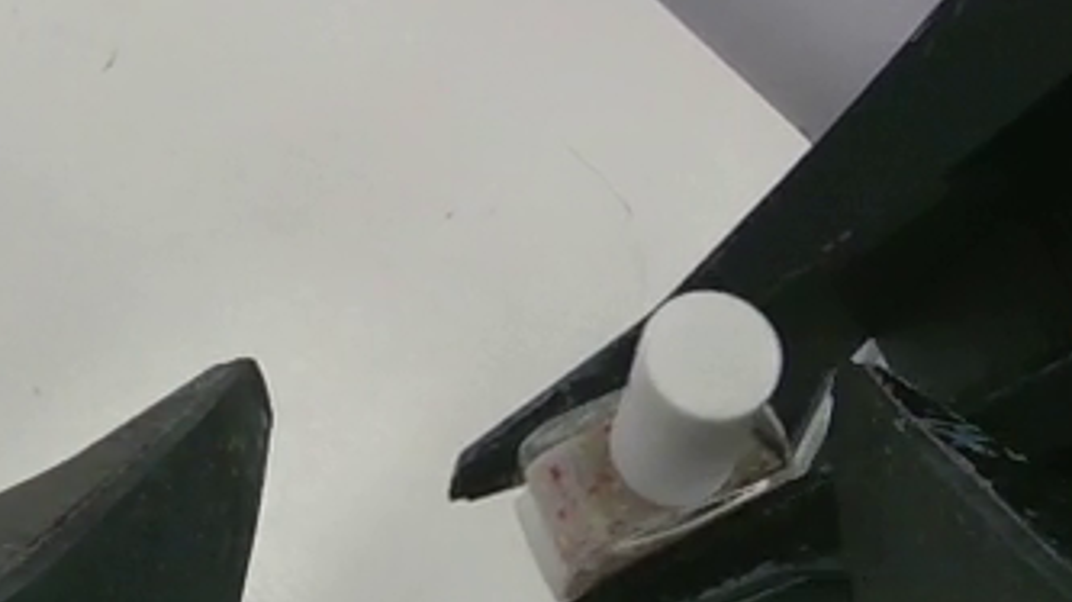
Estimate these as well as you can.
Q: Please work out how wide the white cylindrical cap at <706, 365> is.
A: 1.5 centimeters.
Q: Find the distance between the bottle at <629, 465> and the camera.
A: 16.3 centimeters.
